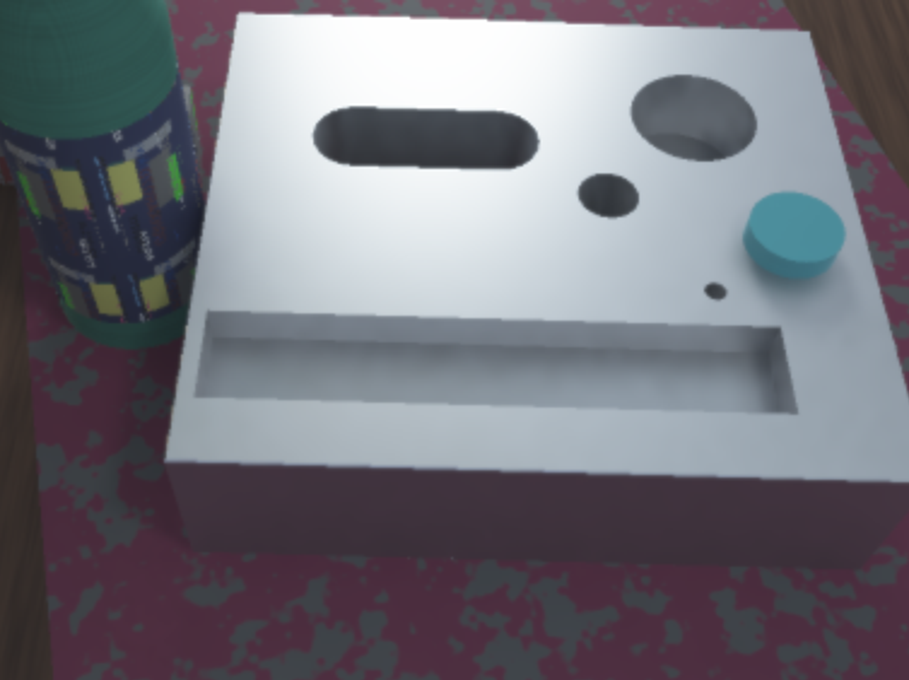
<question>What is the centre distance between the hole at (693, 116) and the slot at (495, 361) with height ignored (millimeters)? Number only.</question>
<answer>132</answer>
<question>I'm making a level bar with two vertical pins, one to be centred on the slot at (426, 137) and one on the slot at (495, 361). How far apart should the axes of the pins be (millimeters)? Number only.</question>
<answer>98</answer>
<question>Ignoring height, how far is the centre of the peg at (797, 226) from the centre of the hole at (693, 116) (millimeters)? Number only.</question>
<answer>64</answer>
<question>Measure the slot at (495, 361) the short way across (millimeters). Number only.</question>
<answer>32</answer>
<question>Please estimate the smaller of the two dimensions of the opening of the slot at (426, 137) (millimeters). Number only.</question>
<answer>30</answer>
